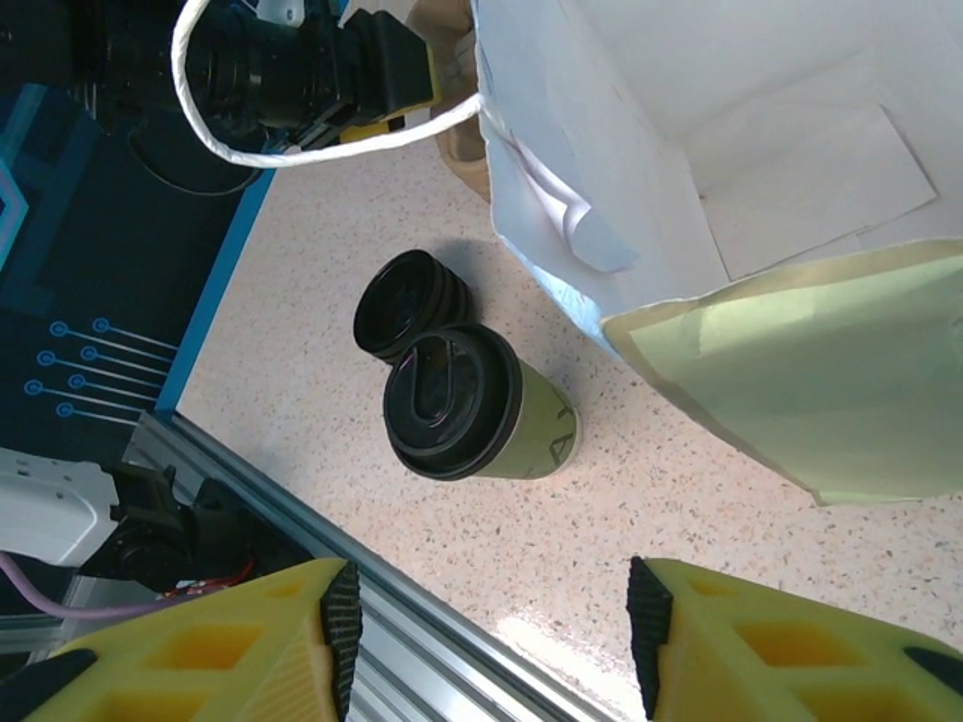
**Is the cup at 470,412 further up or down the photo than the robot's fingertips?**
The cup at 470,412 is further up in the photo.

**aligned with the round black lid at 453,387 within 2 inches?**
No.

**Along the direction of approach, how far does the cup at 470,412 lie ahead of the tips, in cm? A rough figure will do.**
19 centimetres more.

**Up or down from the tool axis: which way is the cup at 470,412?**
In the gripper's own frame, pointing straight at the cup at 470,412 requires the gripper to move down.

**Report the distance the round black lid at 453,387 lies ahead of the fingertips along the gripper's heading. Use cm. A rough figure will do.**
21 centimetres from the fingertips.

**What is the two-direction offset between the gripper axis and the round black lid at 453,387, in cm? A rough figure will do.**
The gripper should go 2 centimetres to the left and 7 centimetres down.

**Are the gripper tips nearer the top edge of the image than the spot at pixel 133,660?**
Yes.

